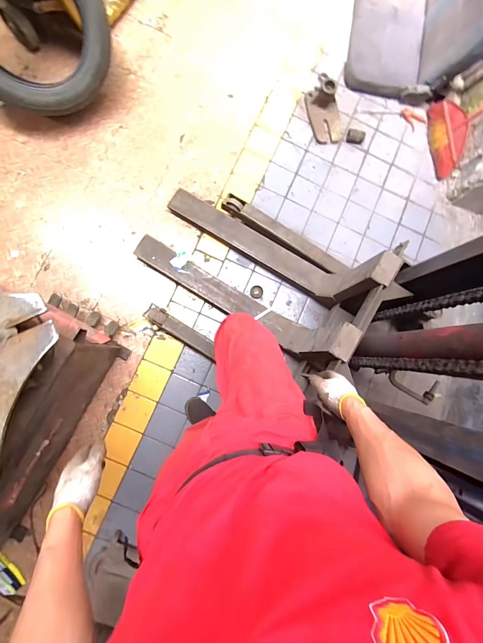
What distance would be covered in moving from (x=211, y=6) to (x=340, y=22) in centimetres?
74.9

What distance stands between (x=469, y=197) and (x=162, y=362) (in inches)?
75.58

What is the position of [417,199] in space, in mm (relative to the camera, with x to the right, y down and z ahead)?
(988, -686, 1679)

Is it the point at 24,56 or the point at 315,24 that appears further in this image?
the point at 315,24

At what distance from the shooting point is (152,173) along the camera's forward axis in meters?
1.527

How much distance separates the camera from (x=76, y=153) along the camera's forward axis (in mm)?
1502

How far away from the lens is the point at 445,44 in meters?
1.506

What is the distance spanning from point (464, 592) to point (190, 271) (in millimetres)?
1370

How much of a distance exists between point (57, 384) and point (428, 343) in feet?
3.582

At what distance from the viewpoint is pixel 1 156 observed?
1455 millimetres

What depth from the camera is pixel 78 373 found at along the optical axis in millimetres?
1053

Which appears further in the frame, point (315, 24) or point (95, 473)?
point (315, 24)

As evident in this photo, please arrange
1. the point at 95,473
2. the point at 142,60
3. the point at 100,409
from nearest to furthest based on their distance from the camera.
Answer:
the point at 95,473, the point at 100,409, the point at 142,60

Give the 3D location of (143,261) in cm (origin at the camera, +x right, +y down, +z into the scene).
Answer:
(-47.4, -29.3, 145.0)

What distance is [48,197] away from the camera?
4.812ft

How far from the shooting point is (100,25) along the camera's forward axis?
4.219 feet

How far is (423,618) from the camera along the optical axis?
167 mm

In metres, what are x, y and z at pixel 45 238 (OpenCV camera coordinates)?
(-0.950, -0.402, 1.449)

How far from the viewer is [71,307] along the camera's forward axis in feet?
4.491

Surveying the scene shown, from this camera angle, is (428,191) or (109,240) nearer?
(109,240)

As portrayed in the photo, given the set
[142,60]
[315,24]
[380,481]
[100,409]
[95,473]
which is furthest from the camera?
[315,24]

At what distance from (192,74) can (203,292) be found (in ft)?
4.012

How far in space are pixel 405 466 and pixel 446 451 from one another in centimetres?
18.1
